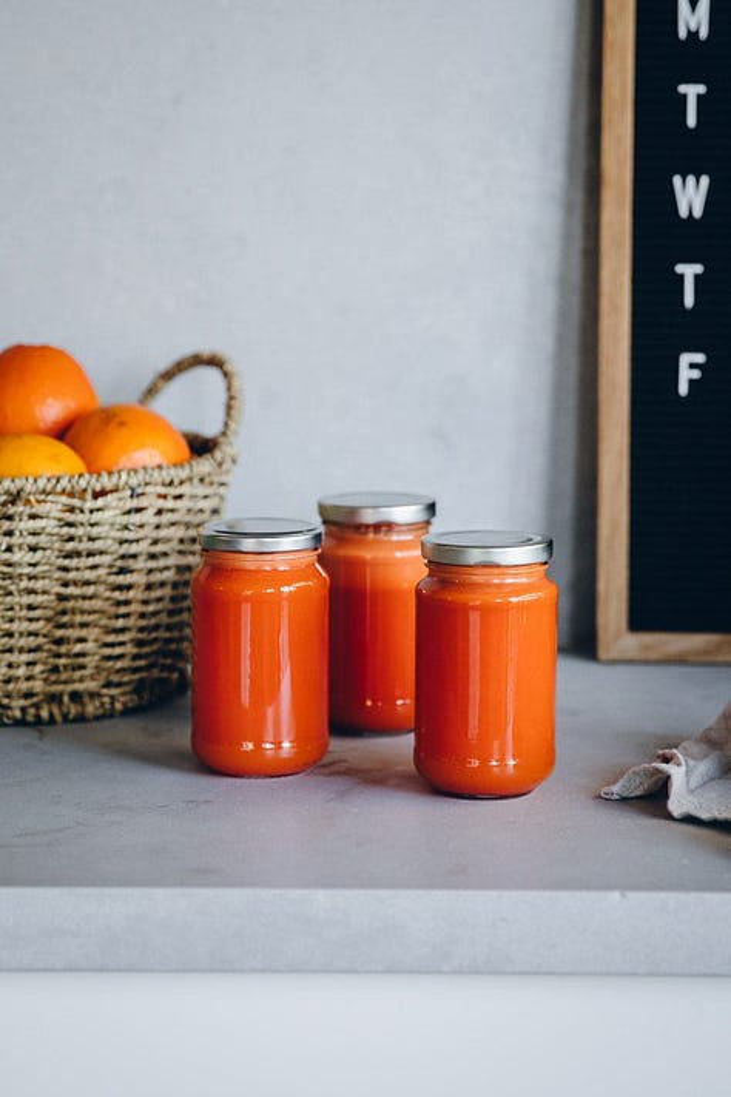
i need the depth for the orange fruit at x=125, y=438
110.4cm
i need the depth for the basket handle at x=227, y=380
119.0cm
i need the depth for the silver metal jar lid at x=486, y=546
96.7cm
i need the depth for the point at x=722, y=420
126.4cm
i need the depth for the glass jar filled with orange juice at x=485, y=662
97.2cm
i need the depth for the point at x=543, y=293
128.3cm
